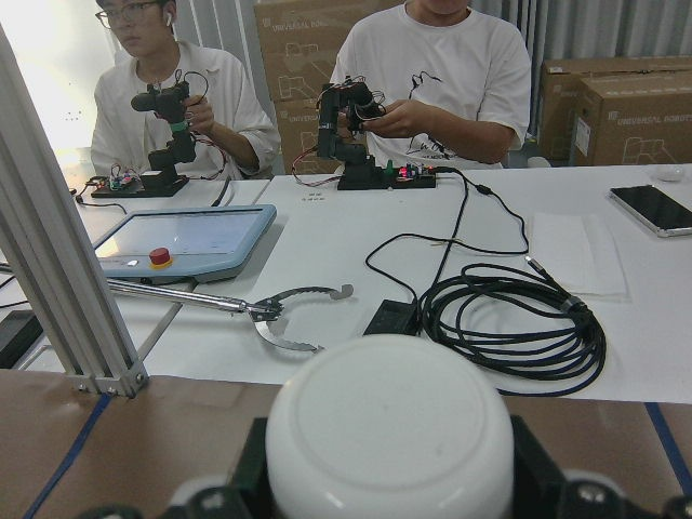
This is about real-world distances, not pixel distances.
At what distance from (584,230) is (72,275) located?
0.71 m

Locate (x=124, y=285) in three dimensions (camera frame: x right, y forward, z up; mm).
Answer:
(-318, 717, -38)

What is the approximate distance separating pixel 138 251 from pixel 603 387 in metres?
0.69

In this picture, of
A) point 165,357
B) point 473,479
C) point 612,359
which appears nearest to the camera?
point 473,479

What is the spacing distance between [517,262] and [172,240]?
0.55 meters

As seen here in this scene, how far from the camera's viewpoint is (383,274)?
751 millimetres

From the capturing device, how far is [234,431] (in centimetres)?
43.0

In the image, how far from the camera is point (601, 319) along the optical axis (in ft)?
2.03

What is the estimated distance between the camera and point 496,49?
1284mm

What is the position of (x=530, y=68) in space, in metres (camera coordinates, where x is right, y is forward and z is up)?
(0.472, 1.304, 0.496)

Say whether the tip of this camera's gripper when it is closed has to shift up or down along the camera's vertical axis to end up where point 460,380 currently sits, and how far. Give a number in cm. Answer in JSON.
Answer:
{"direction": "up", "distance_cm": 2.6}

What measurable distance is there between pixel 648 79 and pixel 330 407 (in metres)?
2.88

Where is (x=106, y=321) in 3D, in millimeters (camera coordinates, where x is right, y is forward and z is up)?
(-211, 438, -54)

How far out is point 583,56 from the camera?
2.95 m

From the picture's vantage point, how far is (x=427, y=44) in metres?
1.29

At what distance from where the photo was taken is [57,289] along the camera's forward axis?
40.9 centimetres

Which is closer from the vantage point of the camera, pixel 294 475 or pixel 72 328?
pixel 294 475

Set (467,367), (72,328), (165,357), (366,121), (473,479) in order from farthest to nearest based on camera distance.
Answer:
1. (366,121)
2. (165,357)
3. (72,328)
4. (467,367)
5. (473,479)

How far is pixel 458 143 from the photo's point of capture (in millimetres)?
1229

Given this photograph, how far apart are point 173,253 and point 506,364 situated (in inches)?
20.77

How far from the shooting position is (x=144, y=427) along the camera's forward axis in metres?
0.44

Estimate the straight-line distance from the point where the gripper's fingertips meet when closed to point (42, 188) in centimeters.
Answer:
32.8

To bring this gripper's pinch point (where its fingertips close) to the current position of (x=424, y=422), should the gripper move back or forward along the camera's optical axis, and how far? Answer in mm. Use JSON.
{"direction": "back", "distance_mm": 38}

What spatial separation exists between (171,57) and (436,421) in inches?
58.34

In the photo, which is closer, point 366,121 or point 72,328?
point 72,328

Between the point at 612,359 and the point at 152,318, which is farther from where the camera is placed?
the point at 152,318

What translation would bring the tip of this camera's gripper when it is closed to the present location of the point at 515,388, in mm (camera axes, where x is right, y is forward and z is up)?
(166, 377, -80)
